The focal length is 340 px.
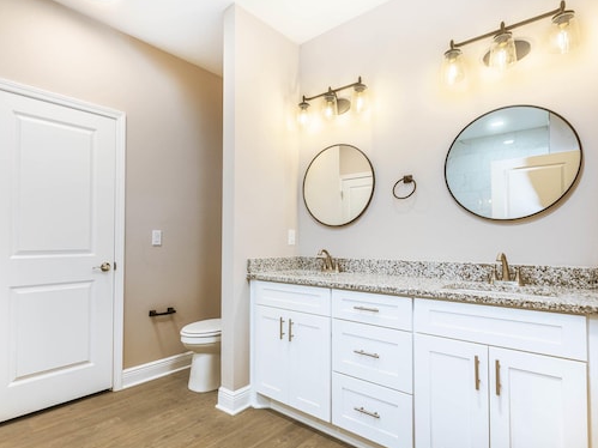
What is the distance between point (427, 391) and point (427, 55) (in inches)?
76.5

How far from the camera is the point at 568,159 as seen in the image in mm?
1774

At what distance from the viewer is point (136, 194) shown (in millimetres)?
2622

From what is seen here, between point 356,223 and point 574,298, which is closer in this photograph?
point 574,298

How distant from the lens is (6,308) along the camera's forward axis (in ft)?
6.43

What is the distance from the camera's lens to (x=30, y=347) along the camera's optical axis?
2044 millimetres

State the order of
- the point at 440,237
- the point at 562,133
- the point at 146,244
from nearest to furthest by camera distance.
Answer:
the point at 562,133 < the point at 440,237 < the point at 146,244

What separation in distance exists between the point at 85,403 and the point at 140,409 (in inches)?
16.1

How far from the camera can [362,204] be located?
2.44m

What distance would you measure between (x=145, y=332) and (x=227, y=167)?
1471 mm

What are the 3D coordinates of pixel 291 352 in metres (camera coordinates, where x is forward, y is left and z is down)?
(2.07, 0.05, 0.79)

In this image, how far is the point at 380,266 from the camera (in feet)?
7.59

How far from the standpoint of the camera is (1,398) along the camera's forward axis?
192 cm

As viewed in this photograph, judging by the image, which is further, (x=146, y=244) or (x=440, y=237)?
(x=146, y=244)

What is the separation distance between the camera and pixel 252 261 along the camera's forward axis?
7.72 feet

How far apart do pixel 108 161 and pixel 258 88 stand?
3.99ft

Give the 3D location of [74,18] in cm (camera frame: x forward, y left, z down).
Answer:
(235, 156, -142)

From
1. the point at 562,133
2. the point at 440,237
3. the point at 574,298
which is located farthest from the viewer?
the point at 440,237

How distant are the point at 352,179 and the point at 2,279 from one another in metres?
2.31

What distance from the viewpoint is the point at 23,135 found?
206 cm

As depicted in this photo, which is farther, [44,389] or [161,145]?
[161,145]

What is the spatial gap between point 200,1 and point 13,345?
98.1 inches

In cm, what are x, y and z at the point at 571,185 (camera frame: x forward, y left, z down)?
(176, -133, -19)
